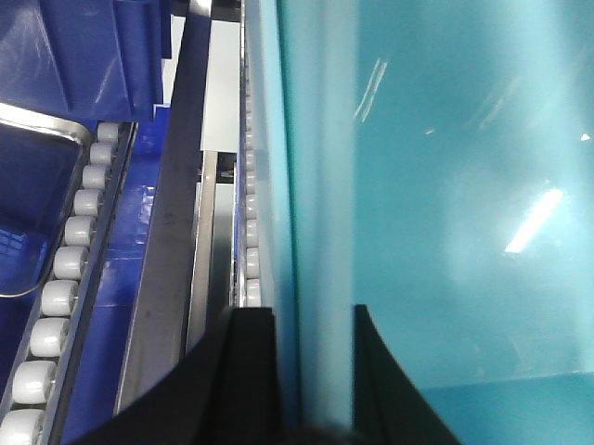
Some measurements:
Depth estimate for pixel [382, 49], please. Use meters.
0.242
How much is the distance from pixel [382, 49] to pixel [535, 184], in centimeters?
10.2
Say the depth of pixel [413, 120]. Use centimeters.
23.7
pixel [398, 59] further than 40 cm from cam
no
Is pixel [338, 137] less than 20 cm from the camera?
yes
